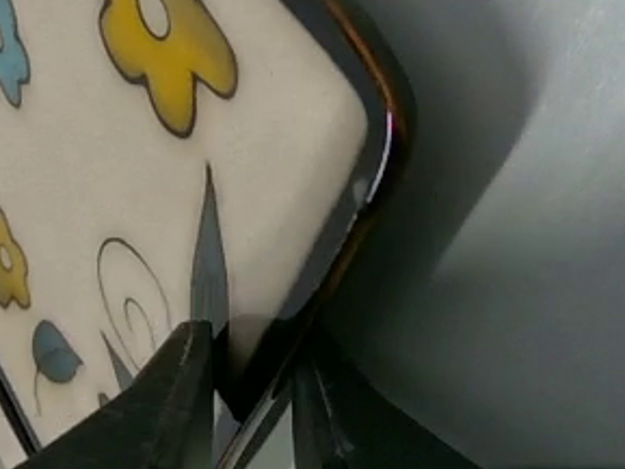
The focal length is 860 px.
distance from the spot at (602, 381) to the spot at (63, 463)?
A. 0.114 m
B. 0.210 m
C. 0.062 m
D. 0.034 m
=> C
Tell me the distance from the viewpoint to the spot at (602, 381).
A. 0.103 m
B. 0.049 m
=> A
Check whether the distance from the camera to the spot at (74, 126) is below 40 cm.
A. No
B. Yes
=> B
